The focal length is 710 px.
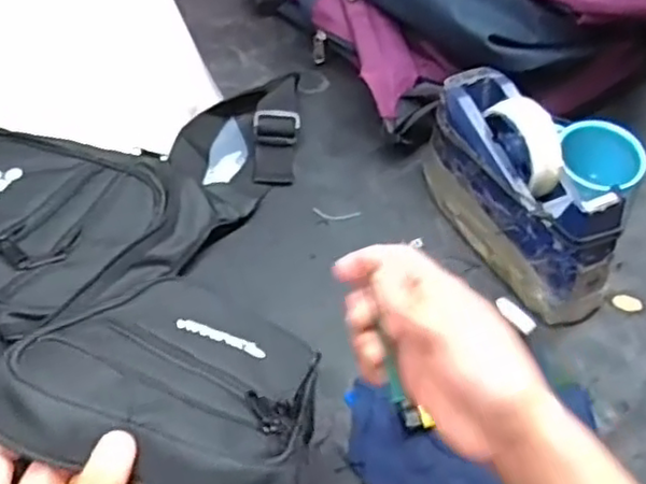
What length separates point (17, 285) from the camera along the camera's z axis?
0.560 m

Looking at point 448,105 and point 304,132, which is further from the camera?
point 304,132

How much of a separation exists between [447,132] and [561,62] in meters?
0.132

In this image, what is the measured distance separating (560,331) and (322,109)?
0.347m

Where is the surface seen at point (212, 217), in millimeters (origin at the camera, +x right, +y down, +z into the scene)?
(-97, -22, 624)

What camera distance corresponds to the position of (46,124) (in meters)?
0.729

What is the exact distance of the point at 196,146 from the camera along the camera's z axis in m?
0.696

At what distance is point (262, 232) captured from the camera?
0.647 meters

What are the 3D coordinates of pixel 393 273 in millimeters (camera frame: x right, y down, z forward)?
(37, 16, 374)

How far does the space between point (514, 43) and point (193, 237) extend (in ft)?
1.094

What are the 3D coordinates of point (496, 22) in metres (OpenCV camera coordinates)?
(0.159, -0.202, 0.648)

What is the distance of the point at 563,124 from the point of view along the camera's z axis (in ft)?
2.134

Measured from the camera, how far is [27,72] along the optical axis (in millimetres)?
786

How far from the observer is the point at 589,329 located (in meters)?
0.592

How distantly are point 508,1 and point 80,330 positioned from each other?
1.591 ft

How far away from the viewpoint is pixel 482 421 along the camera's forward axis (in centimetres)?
35.0

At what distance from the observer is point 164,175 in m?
0.629

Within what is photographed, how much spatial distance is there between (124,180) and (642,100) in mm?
536

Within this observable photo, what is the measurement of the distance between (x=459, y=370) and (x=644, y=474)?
0.257 meters
